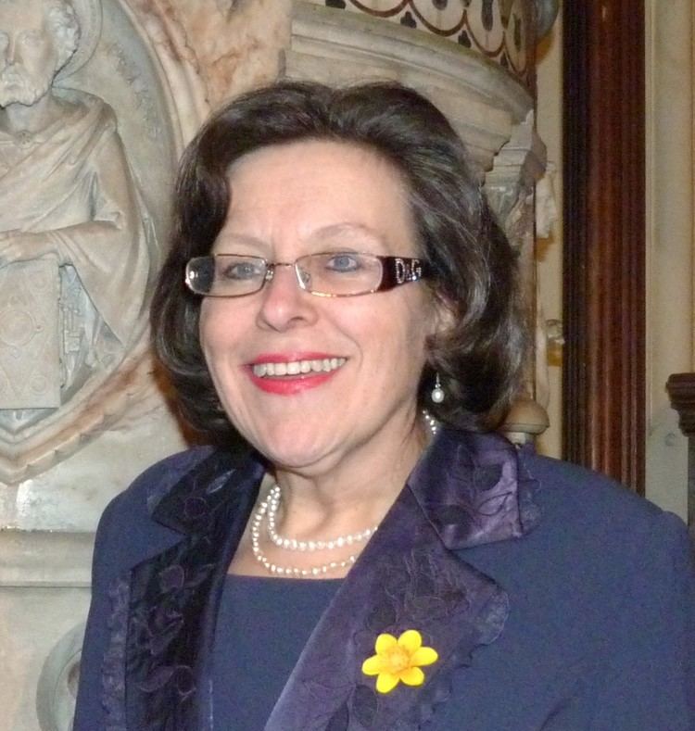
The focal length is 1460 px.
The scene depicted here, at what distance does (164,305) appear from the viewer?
174cm

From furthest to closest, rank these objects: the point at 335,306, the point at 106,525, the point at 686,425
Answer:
the point at 686,425 → the point at 106,525 → the point at 335,306

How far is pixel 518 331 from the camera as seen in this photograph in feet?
5.41

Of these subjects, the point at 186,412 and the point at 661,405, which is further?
the point at 661,405

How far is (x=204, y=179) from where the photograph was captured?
1590mm

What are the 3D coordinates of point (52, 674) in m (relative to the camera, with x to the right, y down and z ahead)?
(-0.43, 0.45, 2.14)

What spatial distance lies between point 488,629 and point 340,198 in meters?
0.45

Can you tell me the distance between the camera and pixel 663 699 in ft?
4.59

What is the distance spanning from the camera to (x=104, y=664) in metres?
1.62

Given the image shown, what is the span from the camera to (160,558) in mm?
1677

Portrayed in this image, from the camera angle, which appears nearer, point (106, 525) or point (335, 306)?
point (335, 306)

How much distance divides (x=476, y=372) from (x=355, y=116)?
31 centimetres

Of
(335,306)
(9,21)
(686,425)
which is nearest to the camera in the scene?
(335,306)

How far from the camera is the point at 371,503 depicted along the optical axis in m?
1.57

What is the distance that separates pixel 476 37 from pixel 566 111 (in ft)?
5.13

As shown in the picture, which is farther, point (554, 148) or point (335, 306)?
point (554, 148)

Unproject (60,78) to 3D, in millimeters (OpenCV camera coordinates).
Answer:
(-440, -441, 2246)

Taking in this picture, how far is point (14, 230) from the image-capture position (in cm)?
215

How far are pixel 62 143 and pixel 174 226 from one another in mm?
554

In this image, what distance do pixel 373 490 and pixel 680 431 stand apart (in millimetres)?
2479

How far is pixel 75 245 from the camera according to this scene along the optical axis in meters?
2.14

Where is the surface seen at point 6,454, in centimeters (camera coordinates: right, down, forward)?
(-50, 13, 215)

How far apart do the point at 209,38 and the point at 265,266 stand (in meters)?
0.83
